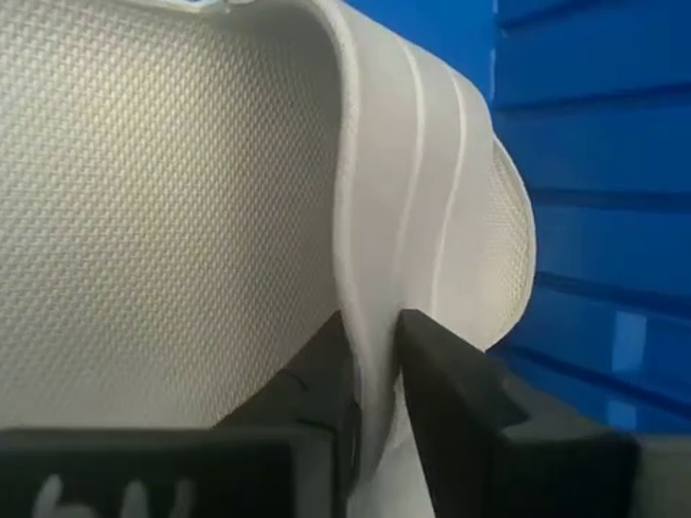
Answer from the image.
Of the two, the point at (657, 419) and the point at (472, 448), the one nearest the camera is the point at (472, 448).
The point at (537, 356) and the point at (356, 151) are 11.5 centimeters apart.
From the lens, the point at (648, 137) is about 13.0 centimeters away.
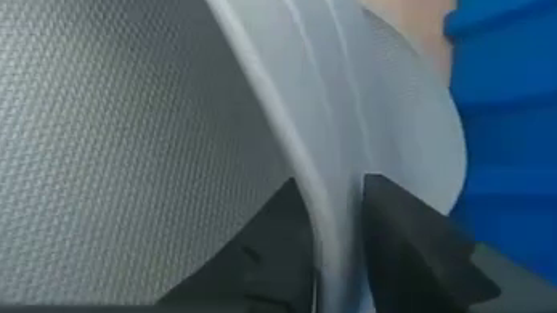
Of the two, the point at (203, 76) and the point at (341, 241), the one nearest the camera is the point at (341, 241).
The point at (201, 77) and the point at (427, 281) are 9.8 centimeters apart.
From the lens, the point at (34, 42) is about 13.9 centimeters away.
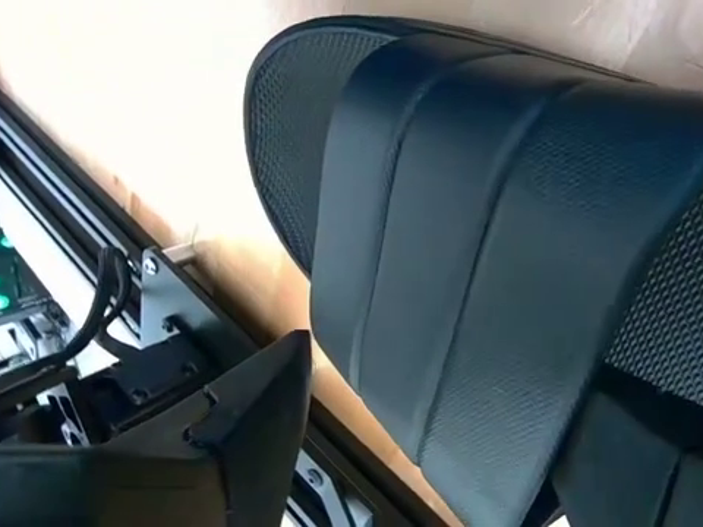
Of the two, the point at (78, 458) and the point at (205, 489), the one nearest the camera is the point at (78, 458).
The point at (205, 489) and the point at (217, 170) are 21.6 centimeters apart.
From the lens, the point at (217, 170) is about 25.4 centimeters away.
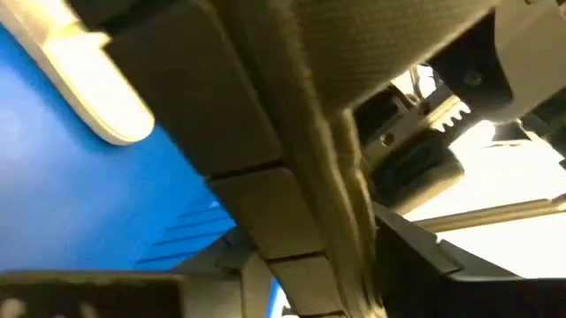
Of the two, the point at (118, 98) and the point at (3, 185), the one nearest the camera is the point at (3, 185).
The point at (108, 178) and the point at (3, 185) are 10.0 centimeters apart.
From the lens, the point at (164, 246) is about 37.0 centimeters away.
